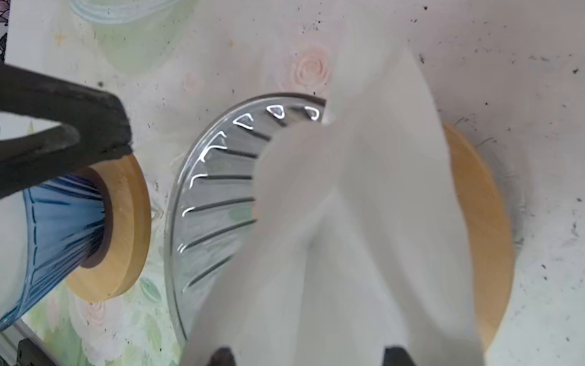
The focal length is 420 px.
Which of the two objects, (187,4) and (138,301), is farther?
(138,301)

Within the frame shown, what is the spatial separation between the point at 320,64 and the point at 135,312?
317mm

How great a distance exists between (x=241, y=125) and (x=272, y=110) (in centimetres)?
1.3

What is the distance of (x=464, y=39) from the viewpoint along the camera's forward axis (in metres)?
0.249

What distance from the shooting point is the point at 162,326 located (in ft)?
1.446

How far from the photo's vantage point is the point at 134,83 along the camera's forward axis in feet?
1.458

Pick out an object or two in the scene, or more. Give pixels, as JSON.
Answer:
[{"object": "paper coffee filter", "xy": [343, 221]}, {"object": "glass dripper", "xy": [221, 188]}]

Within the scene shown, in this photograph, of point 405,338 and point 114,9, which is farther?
point 114,9

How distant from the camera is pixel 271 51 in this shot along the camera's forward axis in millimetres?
336

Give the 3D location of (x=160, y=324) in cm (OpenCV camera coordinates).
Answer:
(-12.9, 12.7, 44.2)

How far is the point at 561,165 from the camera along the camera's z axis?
22.7 centimetres

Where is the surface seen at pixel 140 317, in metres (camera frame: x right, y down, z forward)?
(-0.156, 0.126, 0.462)

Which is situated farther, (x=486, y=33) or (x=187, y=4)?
(x=187, y=4)

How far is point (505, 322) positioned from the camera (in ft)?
0.829

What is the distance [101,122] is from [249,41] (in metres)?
0.257

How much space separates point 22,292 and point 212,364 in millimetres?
167

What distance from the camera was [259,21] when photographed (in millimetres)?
340

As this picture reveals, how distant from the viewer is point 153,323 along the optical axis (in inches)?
17.67
